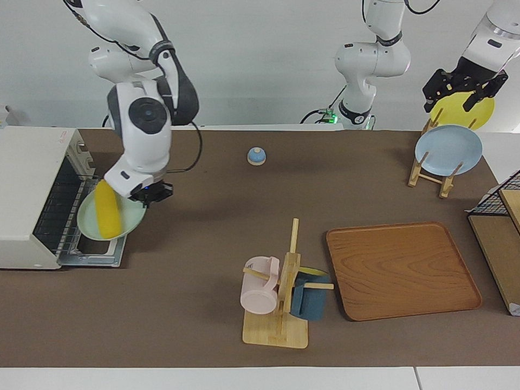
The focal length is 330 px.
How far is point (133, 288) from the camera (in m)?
0.889
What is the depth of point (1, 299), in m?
0.866
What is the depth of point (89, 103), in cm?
185.7
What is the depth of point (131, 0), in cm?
68.3
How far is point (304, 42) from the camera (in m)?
1.626
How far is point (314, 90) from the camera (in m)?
1.861
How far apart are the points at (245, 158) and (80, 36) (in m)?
1.061
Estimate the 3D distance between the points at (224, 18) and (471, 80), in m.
1.165
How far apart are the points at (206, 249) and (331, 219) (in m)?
0.390
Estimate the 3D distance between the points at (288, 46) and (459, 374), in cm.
147.1
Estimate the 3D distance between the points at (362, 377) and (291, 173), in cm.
62.2
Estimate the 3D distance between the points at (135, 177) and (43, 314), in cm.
48.2
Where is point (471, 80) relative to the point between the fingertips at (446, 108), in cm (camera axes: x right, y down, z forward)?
0.1, -3.5, -8.4
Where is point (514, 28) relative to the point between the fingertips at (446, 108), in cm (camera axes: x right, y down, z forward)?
-1.3, -7.6, -20.9
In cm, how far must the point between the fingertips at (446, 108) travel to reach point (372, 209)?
38.6
